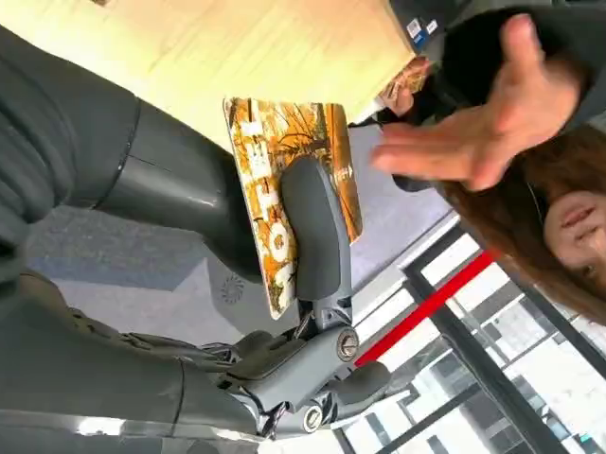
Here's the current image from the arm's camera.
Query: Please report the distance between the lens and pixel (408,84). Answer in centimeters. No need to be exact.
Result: 64 centimeters
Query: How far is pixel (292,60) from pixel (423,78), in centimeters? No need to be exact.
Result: 29 centimeters
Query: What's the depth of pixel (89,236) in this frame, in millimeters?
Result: 1601 millimeters
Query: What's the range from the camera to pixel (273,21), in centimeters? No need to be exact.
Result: 43 centimeters
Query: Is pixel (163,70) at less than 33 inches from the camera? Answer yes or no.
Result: Yes
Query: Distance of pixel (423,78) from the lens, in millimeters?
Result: 671 millimeters
